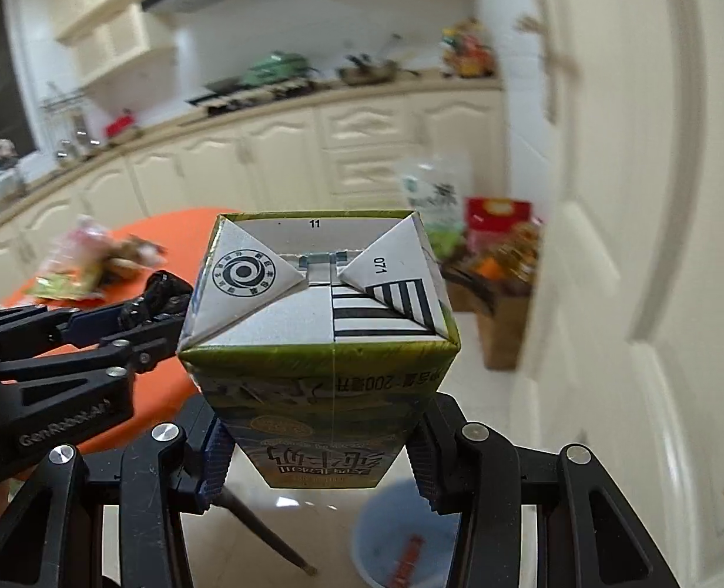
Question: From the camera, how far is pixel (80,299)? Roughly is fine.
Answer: 387 millimeters

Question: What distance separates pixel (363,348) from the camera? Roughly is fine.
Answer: 65 millimeters

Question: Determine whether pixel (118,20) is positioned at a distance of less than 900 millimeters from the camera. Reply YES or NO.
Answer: NO

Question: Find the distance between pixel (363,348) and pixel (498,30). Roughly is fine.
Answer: 1566 millimeters

